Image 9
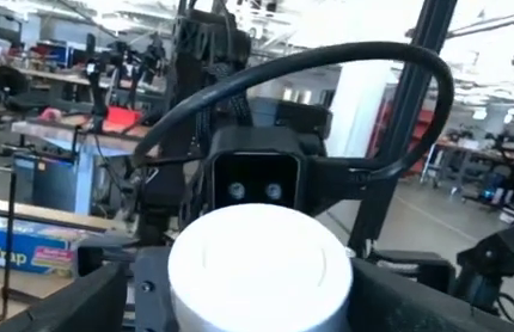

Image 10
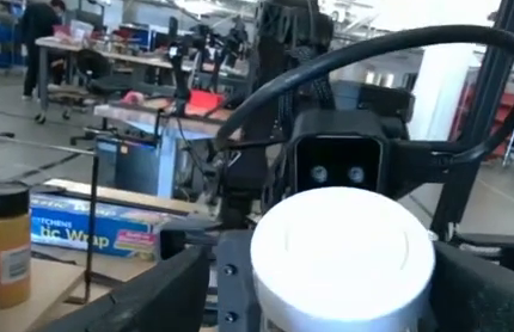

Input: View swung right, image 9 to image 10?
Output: no
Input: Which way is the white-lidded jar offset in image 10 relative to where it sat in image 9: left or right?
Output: right
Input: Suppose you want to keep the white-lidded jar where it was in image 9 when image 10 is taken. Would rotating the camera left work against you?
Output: yes
